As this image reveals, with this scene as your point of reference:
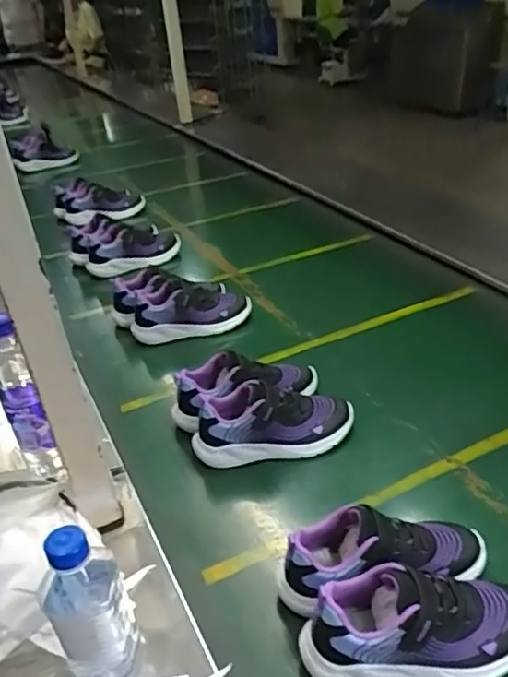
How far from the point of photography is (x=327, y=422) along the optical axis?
78.1 centimetres

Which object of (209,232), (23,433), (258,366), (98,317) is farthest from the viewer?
(209,232)

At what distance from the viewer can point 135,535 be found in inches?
26.81

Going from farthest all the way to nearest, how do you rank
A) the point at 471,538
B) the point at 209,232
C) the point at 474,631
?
1. the point at 209,232
2. the point at 471,538
3. the point at 474,631

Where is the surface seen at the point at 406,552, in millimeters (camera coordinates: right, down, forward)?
(149, 210, 556)

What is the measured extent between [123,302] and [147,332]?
0.078 metres

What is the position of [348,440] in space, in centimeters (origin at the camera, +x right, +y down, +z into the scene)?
(12.7, 13.8, 78.0)

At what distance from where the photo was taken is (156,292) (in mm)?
1029

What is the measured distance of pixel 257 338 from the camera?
105.7cm

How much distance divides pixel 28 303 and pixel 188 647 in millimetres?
341

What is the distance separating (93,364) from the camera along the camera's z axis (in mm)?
986

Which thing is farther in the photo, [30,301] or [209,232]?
[209,232]

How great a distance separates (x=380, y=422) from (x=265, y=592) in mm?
293

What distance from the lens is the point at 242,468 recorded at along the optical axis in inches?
30.06

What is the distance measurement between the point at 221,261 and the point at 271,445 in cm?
64.4

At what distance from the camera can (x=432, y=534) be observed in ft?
1.929

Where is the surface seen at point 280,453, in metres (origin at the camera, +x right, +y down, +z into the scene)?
(0.035, 0.152, 0.765)

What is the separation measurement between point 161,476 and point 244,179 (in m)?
1.137

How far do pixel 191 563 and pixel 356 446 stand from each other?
27.1 centimetres

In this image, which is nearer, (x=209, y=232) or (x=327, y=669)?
(x=327, y=669)

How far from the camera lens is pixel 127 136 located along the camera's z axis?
2.239 metres

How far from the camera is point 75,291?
51.80 inches
